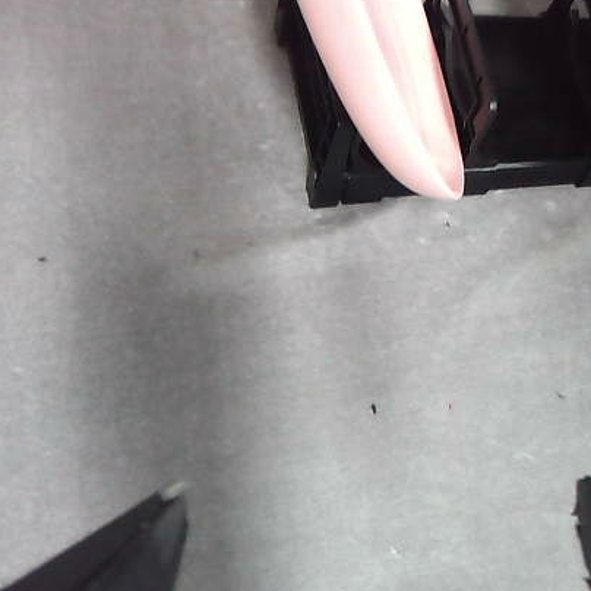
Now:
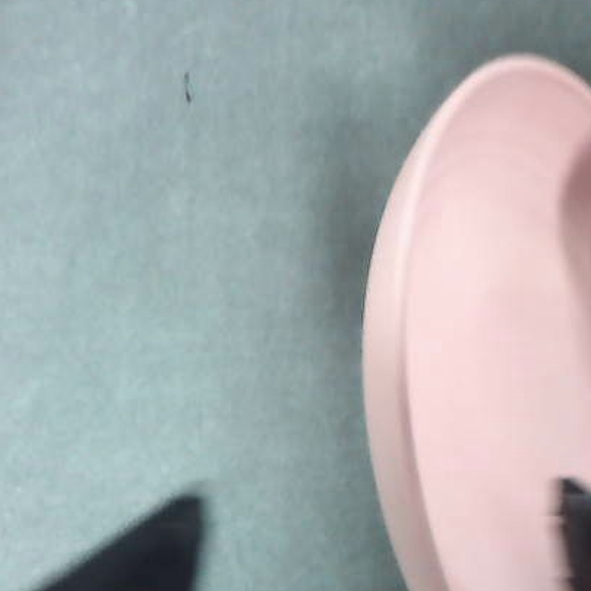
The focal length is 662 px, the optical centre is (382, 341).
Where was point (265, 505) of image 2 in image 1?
[116, 178]
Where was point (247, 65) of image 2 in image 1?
out of view
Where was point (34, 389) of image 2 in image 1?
out of view
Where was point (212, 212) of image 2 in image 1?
out of view
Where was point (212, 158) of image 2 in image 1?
out of view
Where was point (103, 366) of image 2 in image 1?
out of view
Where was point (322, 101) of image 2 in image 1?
out of view
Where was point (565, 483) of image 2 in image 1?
on the gripper
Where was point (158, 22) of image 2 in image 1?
out of view
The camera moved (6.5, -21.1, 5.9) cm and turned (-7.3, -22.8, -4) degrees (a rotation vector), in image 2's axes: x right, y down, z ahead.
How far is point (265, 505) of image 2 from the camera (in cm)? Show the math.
In image 1: (116, 178)
Lens distortion: small
Corrected for the turn = (116, 178) rotated by (7.3, 22.8, 4) degrees = (402, 91)
Disparity in y = 91 - 505 = -414 px
Pixels from centre = 91 - 341 = -250 px
Depth = (focal length * move down - pixels from centre * move ahead) / disparity = (662 * (-21.1) - (-250) * 5.9) / (-414) = (-13968.2 - (-1475)) / (-414) = -12493.2 / (-414) = 30.2 cm
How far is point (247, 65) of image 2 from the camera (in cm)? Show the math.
In image 1: out of view, so can't triangulate
Depth by eye ≈ 33.7 cm
